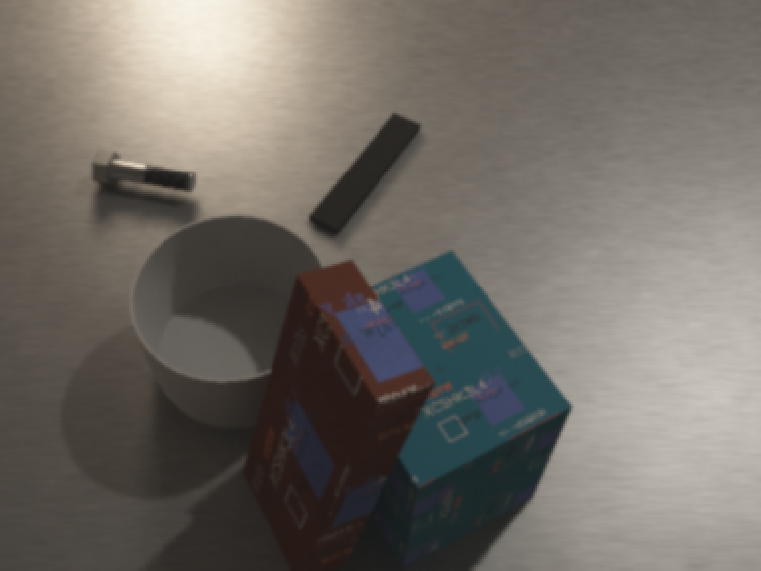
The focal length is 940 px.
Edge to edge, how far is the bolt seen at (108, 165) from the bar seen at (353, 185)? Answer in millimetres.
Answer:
92
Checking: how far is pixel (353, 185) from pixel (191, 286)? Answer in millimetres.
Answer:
151
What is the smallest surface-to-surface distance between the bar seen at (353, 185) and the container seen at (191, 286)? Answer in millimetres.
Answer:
64
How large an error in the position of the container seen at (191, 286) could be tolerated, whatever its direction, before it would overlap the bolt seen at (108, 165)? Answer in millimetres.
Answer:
82
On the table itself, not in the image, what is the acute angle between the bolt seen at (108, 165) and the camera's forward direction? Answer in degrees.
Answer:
83
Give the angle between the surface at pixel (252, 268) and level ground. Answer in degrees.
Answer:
82
